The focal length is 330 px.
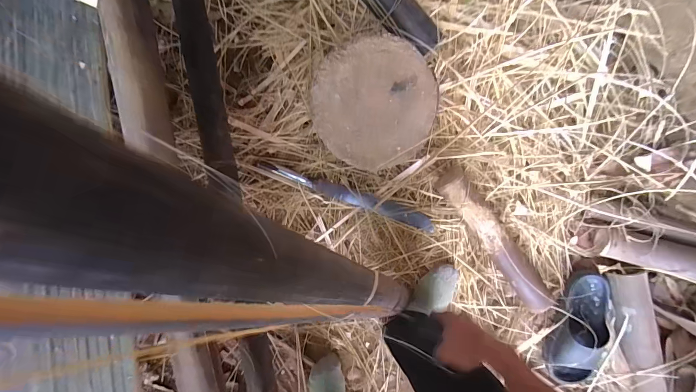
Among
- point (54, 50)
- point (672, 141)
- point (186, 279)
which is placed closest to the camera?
point (186, 279)

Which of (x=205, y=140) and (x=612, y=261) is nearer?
(x=205, y=140)

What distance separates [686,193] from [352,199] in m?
0.754

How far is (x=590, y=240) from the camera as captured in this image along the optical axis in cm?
78.5

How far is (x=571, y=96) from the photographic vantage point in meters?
0.699

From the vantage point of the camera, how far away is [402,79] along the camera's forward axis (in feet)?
1.983

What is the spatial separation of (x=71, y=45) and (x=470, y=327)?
711mm

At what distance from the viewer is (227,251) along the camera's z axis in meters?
0.144

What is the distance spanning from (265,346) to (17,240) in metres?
0.680

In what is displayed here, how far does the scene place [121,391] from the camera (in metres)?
0.422

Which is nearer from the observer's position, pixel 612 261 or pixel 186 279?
pixel 186 279

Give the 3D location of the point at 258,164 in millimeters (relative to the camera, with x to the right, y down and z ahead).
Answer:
(-222, -77, 807)

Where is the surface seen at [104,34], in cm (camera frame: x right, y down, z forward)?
(-33.8, -22.4, 45.3)

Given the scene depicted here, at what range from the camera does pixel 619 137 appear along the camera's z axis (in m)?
0.725

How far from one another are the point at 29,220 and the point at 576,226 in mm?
951

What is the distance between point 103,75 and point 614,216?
1.020 metres

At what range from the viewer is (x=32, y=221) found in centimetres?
7.7

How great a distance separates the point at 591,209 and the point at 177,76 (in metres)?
1.057

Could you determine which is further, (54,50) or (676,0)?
(676,0)

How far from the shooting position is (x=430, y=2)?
738mm

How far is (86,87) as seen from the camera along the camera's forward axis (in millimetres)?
463

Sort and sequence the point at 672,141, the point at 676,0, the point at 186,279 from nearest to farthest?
1. the point at 186,279
2. the point at 676,0
3. the point at 672,141

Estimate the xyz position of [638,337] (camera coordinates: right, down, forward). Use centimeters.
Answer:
(67.0, 32.6, 75.4)
